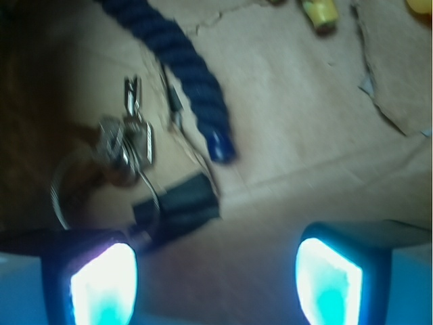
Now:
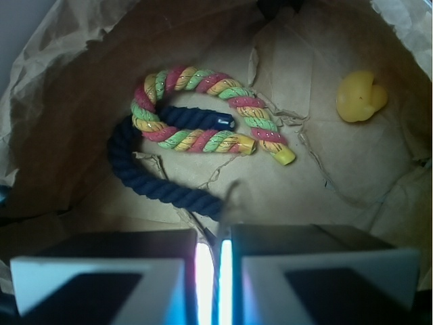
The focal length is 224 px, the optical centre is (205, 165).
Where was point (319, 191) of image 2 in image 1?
[353, 88]
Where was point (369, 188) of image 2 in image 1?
[419, 109]
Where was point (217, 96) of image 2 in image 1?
out of view
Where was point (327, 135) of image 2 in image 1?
[388, 17]
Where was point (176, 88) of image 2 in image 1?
out of view
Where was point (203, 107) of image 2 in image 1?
out of view
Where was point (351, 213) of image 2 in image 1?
[384, 134]
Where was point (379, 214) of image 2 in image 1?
[419, 148]
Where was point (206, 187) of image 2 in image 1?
[195, 33]
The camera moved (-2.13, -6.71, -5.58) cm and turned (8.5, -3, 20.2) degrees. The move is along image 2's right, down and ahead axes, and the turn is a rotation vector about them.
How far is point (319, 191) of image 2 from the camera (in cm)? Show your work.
Match in image 1: (353, 88)
Lens distortion: too large to triangulate
Depth ≈ 16.7 cm
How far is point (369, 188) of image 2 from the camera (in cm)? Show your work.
Match in image 1: (419, 109)
Lens distortion: too large to triangulate
Depth ≈ 15.8 cm
